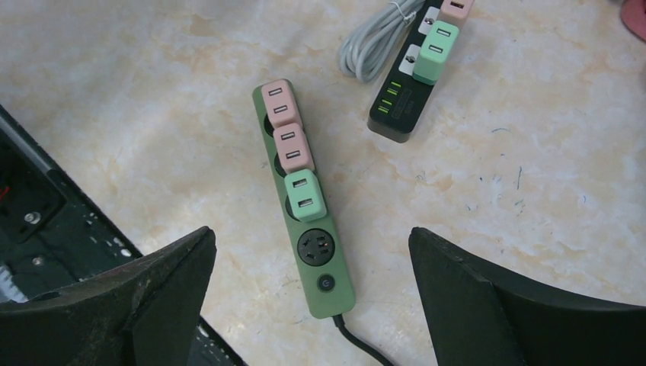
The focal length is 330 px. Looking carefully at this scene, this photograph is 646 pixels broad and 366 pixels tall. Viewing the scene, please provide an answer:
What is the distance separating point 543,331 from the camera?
62 mm

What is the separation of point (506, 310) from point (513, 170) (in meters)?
0.32

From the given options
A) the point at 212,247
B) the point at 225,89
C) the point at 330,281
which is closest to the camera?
the point at 212,247

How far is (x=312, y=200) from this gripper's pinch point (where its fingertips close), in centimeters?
13.2

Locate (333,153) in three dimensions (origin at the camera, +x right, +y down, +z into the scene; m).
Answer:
(0.011, -0.035, 0.367)

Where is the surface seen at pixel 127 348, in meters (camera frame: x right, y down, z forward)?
(-0.047, 0.040, 0.079)

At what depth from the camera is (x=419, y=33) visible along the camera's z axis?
34.9cm

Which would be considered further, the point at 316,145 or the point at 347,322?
the point at 316,145

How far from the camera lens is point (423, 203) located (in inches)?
13.71

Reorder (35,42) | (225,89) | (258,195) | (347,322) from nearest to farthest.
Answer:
(347,322), (258,195), (225,89), (35,42)

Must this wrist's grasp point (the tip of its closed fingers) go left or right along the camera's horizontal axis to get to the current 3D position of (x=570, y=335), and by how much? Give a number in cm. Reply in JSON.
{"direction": "right", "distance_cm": 4.6}

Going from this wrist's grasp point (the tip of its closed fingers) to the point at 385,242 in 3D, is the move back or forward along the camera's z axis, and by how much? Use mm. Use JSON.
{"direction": "forward", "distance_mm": 196}

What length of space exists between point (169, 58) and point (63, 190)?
7.98 inches

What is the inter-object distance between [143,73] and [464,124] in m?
0.39

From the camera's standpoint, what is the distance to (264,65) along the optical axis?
1.290 ft

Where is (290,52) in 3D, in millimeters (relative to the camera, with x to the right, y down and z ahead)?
(-39, -159, 393)

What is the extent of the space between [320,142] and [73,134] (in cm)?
30.6

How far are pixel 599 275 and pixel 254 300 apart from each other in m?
0.35

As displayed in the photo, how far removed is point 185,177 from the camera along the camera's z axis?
0.38m

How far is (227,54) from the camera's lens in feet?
1.31

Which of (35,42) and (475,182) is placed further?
(35,42)

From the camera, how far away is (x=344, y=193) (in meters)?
0.36

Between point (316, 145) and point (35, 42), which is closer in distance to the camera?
point (316, 145)

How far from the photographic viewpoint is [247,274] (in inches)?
13.89

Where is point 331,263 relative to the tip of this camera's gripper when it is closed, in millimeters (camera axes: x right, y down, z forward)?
(12, 55, 170)

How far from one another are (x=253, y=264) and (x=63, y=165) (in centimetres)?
26.6

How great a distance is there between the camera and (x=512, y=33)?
372 mm
